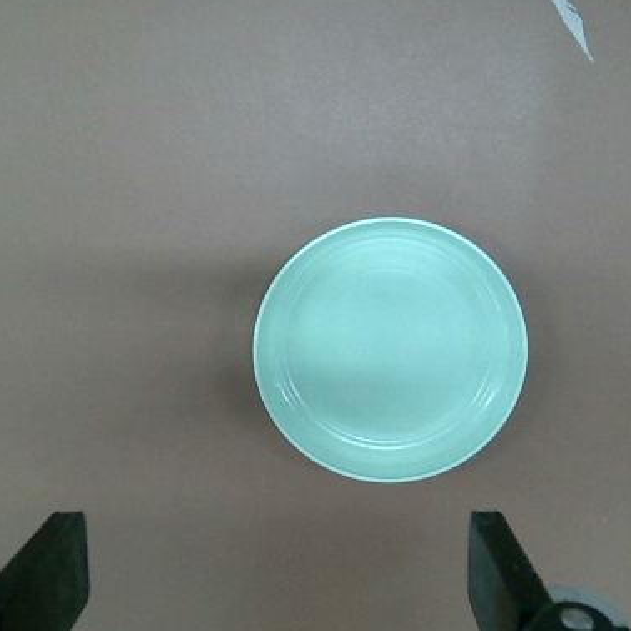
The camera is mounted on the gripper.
| forward gap from the gripper tips along the tool axis to the green plate at pixel column 391, row 348 | 0.32 m. |
| the green plate at pixel column 391, row 348 lateral offset from the jaws | 0.06 m right. |
